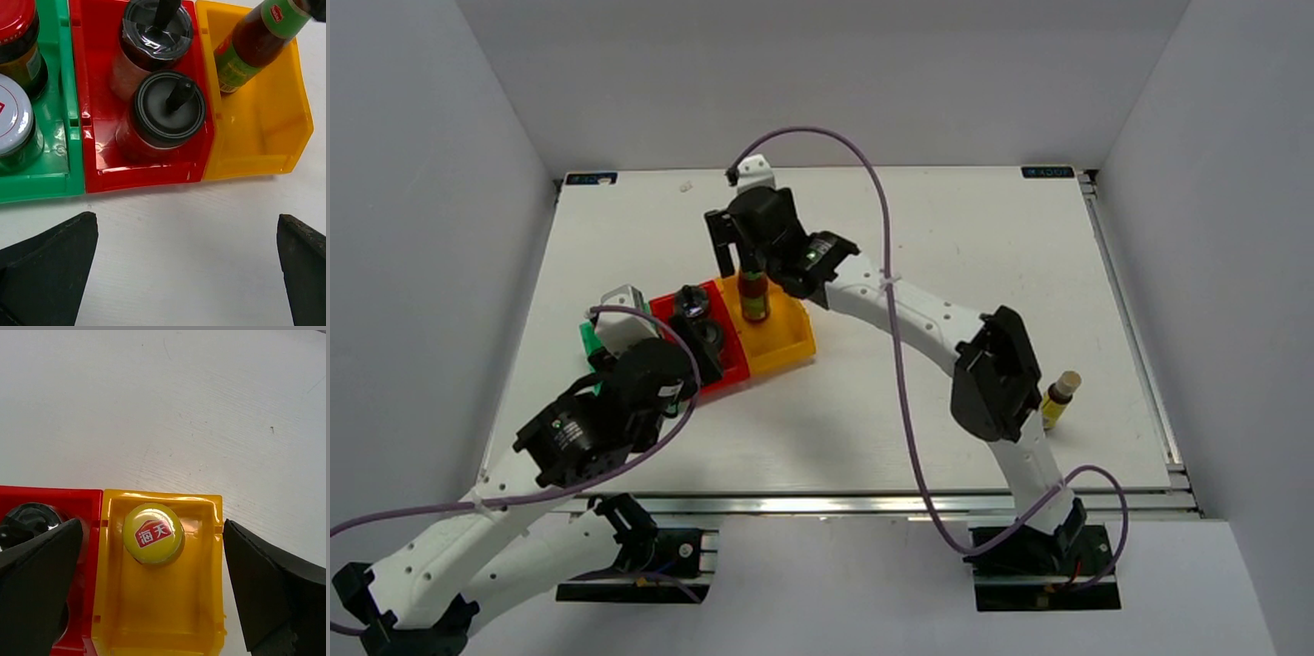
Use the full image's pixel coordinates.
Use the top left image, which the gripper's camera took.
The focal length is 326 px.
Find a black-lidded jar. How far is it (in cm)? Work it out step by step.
Location: (156, 21)
Edge pixels: (119, 37), (186, 52)
Size in the image = sqrt((186 - 119)^2 + (52 - 37)^2) = 69 px
Physical size: about 5.6 cm
Depth = focal length * physical size / size in the image = 326 * 5.6 / 69 = 26.5 cm
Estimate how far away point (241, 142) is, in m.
0.409
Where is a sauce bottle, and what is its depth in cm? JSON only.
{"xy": [255, 44], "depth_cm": 30.6}
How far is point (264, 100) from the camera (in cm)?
41.6
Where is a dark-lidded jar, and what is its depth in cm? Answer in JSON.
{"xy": [169, 107], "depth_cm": 25.8}
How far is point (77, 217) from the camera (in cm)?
13.3
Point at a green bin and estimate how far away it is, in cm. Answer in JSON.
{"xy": [13, 184], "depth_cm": 27.7}
